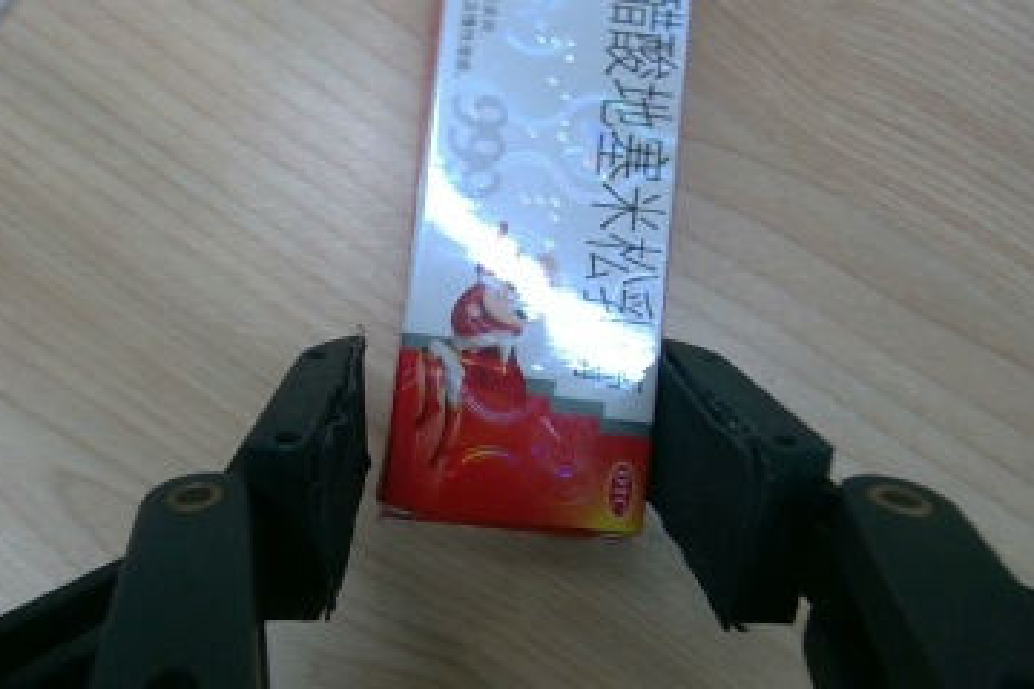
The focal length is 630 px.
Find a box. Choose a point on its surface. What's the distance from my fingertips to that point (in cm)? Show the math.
Where the fingertips would meet: at (499, 380), depth ≈ 11.2 cm
Box: at (547, 193), depth ≈ 8.8 cm
Forward = object depth - fingertip depth = 8.8 - 11.2 = -2.4 cm
Right of the fingertips ≈ 0.5 cm
Down from the fingertips ≈ -2.8 cm
Distance = √(forward² + right² + down²) = √((-2.4)² + 0.5² + (-2.8)²) = 3.7 cm
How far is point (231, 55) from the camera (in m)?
0.122
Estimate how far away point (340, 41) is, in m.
0.123
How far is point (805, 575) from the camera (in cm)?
7.1
